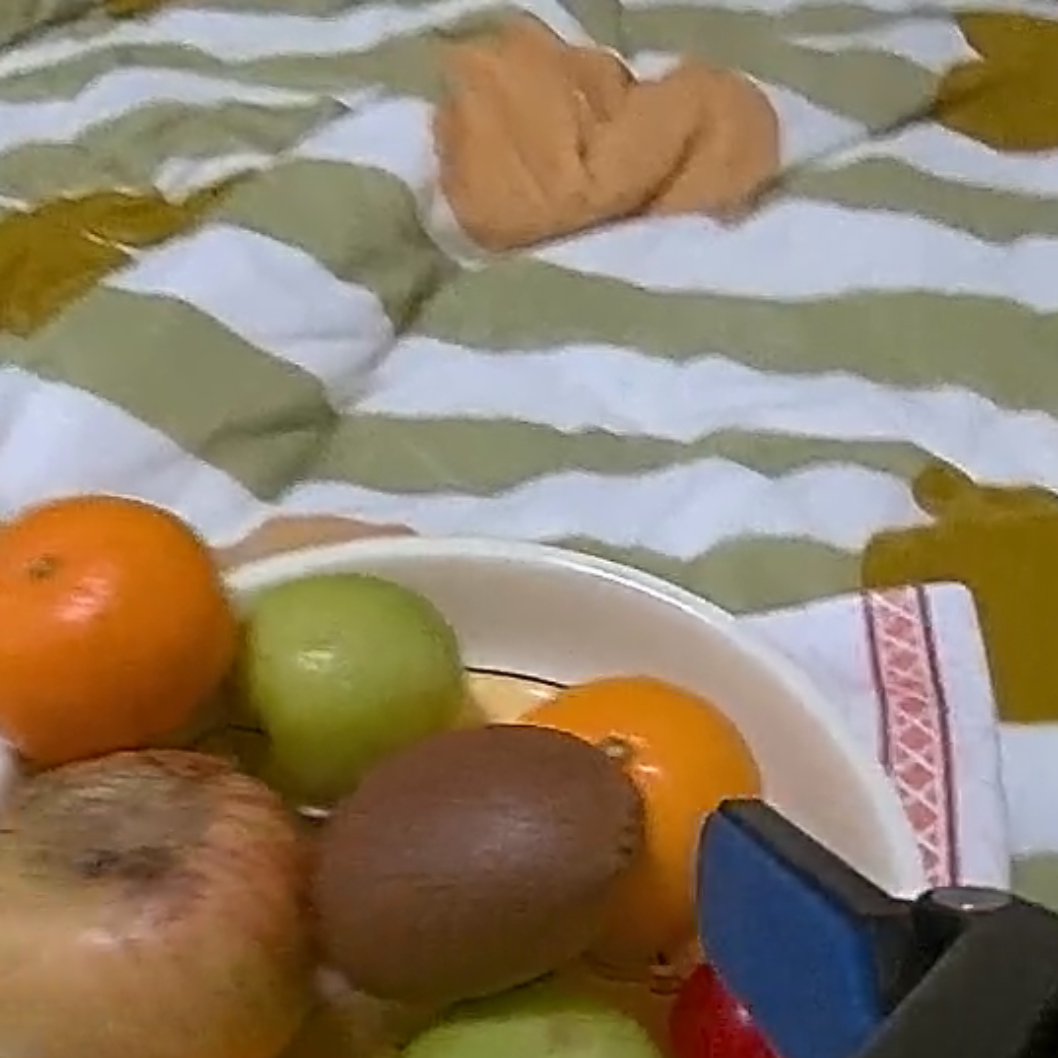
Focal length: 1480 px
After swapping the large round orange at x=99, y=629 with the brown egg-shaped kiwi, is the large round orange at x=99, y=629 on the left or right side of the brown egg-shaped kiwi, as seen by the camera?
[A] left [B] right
B
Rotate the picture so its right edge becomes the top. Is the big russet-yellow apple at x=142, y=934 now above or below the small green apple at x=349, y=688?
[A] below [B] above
A
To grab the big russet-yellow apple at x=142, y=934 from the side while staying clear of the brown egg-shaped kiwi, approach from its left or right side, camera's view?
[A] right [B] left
B
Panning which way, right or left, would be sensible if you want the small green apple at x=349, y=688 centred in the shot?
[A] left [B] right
A
